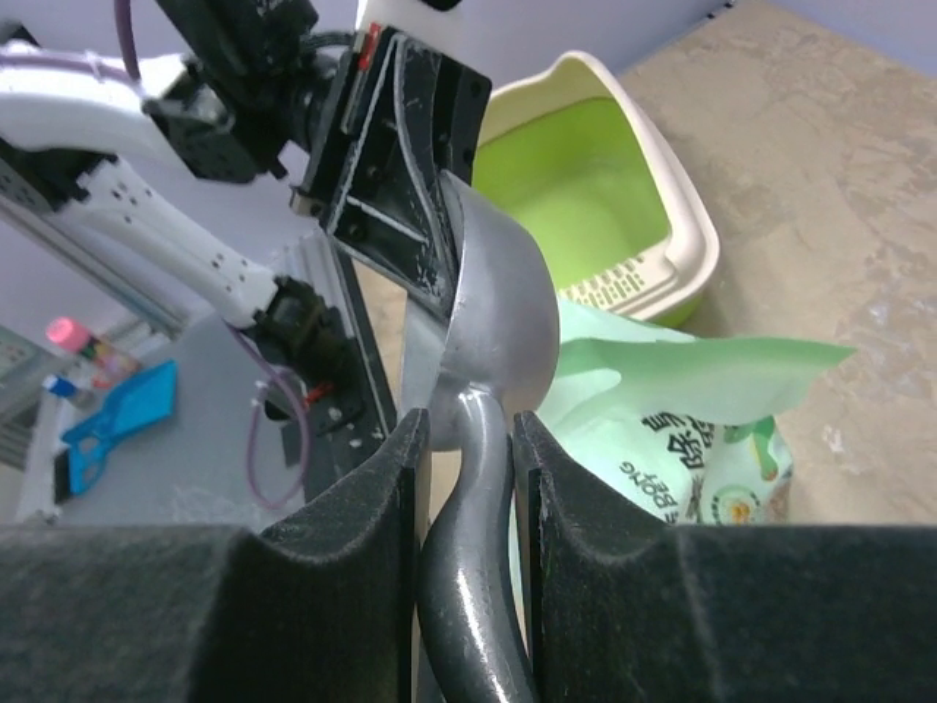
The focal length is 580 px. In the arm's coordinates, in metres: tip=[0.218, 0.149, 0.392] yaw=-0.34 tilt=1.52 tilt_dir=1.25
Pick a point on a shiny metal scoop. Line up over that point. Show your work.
Shiny metal scoop: at (499, 344)
Where the gripper would land: (473, 420)
Offset right in the image ≈ 0.008 m
Offset up in the image ≈ 0.021 m
Image right, in the arm's axes = (cos(yaw), sin(yaw)) = (cos(-0.34), sin(-0.34)) = (0.943, -0.333)
Image up, in the arm's axes = (-sin(yaw), cos(yaw)) = (0.333, 0.943)
Move = offset right · image right + offset up · image up = 0.008 · (0.943, -0.333) + 0.021 · (0.333, 0.943) = (0.015, 0.017) m
New position = tip + move = (0.218, 0.149) + (0.015, 0.017) = (0.233, 0.166) m
Length of the move = √(0.015² + 0.017²) = 0.023 m
Lined up before the move (within 0.02 m)? 0.023 ≥ 0.02, so no
